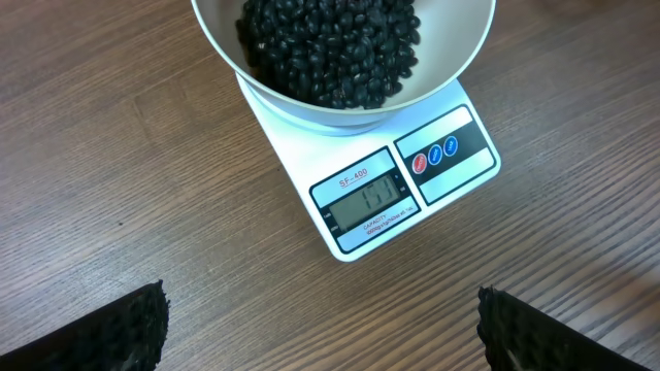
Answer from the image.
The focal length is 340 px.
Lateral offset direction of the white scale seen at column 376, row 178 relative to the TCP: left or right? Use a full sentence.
Relative to my fingers, the white scale seen at column 376, row 178 is on my right.
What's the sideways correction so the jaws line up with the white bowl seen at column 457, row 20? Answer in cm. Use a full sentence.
The lateral move that lines the hand up with the white bowl seen at column 457, row 20 is 8.0 centimeters right.
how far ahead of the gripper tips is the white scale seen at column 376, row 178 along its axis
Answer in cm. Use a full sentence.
The forward distance from the fingertips along the gripper's axis to the white scale seen at column 376, row 178 is 15.4 centimeters.
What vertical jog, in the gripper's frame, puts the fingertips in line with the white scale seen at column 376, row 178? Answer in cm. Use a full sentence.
The up/down offset of the white scale seen at column 376, row 178 from the tool axis, in the gripper frame, is 3.2 centimeters down.
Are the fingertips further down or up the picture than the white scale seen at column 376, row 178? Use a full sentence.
The fingertips are further down in the picture.
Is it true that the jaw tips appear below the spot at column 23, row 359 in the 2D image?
No.
